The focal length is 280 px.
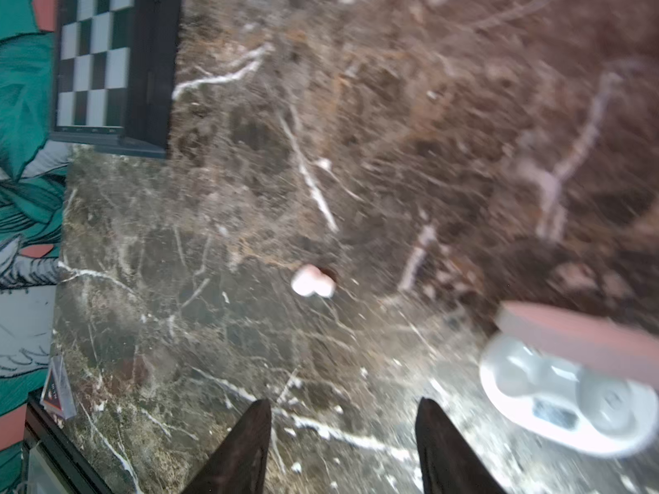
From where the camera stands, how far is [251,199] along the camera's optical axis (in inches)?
8.34

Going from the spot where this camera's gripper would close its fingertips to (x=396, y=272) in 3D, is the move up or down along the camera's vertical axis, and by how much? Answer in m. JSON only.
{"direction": "up", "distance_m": 0.039}

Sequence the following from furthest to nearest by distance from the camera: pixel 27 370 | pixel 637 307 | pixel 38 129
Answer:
pixel 27 370 > pixel 38 129 > pixel 637 307

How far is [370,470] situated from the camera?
0.543ft

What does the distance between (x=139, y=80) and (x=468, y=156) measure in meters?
0.253

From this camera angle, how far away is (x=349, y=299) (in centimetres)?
17.3

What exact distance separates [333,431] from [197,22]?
31.5 cm

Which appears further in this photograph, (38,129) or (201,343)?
(38,129)

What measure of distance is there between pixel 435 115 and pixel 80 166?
39.2 centimetres

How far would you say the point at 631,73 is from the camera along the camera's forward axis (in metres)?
0.113

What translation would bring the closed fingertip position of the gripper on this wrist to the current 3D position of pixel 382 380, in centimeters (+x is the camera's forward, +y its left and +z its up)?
(7.0, -2.9, -2.2)

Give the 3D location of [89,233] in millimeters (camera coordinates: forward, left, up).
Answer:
(326, 270, 14)

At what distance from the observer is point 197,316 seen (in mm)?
241

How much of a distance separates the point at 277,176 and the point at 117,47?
0.165 m

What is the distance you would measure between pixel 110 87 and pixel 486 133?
28.0 cm

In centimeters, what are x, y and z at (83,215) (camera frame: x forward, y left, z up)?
(33.3, 28.3, 3.3)

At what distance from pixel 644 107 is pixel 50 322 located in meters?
0.627

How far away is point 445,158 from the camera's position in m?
0.148

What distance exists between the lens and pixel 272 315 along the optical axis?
20.2cm

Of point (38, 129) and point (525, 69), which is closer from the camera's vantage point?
point (525, 69)

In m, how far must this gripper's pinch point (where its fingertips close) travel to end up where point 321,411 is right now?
0.103

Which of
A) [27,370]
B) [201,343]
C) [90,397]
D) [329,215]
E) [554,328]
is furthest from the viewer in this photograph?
[27,370]

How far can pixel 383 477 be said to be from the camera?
0.530ft

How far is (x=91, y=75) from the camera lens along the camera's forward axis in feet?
0.809

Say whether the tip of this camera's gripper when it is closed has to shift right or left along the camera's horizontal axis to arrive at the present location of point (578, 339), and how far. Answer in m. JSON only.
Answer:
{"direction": "right", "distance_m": 0.076}

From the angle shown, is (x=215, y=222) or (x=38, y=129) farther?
(x=38, y=129)

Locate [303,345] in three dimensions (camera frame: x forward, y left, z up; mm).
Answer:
(189, 17, -63)
